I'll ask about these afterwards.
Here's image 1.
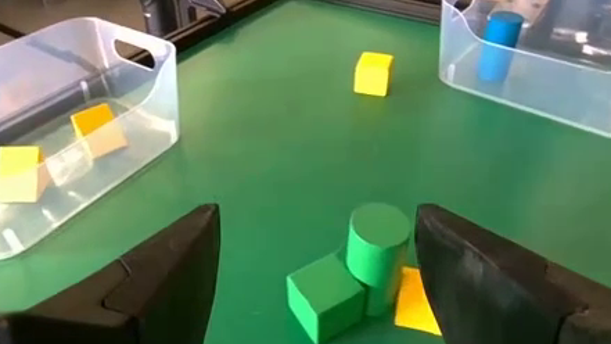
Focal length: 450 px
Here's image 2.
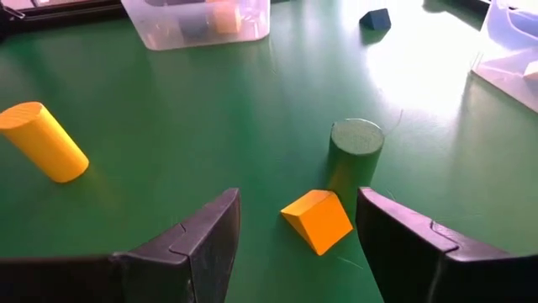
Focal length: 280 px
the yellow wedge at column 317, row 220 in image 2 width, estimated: 3 cm
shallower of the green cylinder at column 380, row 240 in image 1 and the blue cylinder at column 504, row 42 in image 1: the green cylinder
